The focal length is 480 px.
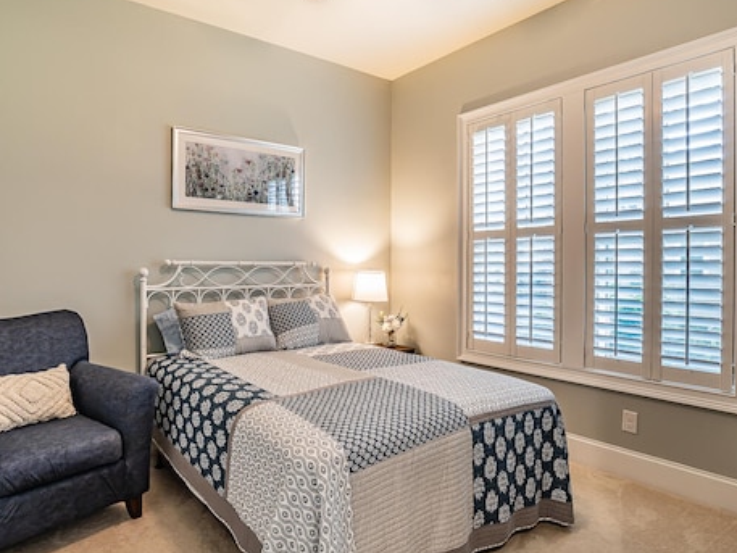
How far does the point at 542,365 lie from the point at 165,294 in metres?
2.65

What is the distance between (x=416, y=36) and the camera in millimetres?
3707

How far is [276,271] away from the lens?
3.83m

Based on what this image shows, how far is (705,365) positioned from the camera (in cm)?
275

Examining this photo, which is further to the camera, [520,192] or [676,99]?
[520,192]

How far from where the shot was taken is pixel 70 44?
284 centimetres

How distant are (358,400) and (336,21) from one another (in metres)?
2.74

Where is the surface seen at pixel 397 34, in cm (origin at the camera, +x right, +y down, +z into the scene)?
(21, -184, 367)

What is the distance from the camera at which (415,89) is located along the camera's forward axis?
4360 millimetres

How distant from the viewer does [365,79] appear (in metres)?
4.41

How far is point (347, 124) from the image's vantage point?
4.29 meters

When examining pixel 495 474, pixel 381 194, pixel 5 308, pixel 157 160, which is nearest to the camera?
pixel 495 474

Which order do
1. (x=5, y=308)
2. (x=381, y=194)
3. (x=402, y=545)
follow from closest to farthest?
(x=402, y=545) < (x=5, y=308) < (x=381, y=194)

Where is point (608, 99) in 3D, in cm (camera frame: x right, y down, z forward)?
(145, -108, 307)

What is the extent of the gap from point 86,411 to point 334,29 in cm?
305

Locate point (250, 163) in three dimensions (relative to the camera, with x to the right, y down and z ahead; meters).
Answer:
(-0.92, -0.87, 3.63)

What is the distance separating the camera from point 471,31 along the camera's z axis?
12.0ft

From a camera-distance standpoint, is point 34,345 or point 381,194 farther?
point 381,194

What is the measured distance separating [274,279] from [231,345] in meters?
0.91

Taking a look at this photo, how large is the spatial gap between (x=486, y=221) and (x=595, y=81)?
45.2 inches

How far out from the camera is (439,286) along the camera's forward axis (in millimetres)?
4185

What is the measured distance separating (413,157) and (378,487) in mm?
3279

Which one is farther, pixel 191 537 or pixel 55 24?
pixel 55 24
